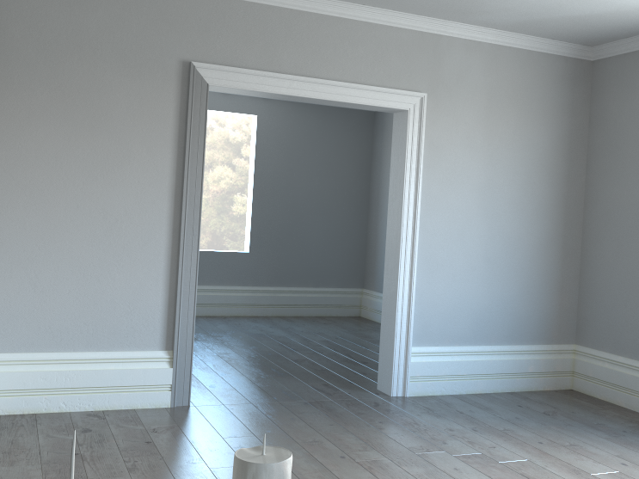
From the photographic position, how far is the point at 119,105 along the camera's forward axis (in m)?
4.72

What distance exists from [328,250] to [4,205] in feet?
18.1

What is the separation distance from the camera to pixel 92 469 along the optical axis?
3.71 meters

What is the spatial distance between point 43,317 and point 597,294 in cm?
404

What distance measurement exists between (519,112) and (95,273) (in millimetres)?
3342

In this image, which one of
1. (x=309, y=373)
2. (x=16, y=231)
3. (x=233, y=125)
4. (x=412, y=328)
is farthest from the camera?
(x=233, y=125)

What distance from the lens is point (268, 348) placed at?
23.5 feet

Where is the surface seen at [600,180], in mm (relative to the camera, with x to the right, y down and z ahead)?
(2215, -467, 5935)

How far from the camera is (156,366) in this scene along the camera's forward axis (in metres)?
4.87

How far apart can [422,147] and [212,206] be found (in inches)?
254

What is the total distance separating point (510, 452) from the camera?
431 cm

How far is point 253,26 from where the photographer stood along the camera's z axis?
5.01 m

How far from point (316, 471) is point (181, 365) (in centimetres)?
145

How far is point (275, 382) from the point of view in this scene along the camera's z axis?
18.9 ft

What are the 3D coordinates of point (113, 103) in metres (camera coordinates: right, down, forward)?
(-1.26, -0.84, 4.71)

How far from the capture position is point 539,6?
16.3 feet

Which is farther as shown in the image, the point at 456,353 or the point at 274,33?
the point at 456,353

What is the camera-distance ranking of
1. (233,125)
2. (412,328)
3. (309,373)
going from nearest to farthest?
(412,328), (309,373), (233,125)

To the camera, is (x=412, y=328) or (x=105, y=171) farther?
(x=412, y=328)

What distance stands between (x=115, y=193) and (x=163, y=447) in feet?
5.23

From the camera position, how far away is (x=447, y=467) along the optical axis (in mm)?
4003

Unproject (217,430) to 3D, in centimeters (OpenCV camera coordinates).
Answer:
(-59, 110, 445)
